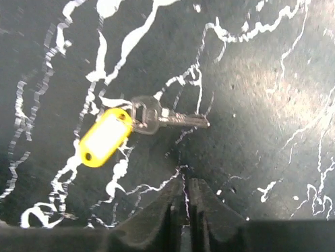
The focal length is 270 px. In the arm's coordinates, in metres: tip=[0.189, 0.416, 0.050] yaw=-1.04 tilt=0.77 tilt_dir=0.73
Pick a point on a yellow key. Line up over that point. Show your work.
Yellow key: pixel (134, 126)
Going straight down, the gripper lands at: (187, 167)
Error right in the picture ≈ -0.036 m
Error up in the picture ≈ 0.028 m
Picture right, in the arm's axes = (cos(yaw), sin(yaw)) = (cos(-1.04), sin(-1.04)) = (0.506, -0.862)
Picture up, in the arm's axes = (-sin(yaw), cos(yaw)) = (0.862, 0.506)
Move = error right * picture right + error up * picture up = -0.036 * (0.506, -0.862) + 0.028 * (0.862, 0.506) = (0.006, 0.045) m
Target = tip + move = (0.189, 0.416) + (0.006, 0.045) = (0.195, 0.461) m
Length of the move = sqrt(0.006^2 + 0.045^2) = 0.045 m
Lined up before moving (within 0.02 m)? 0.045 >= 0.02, so no
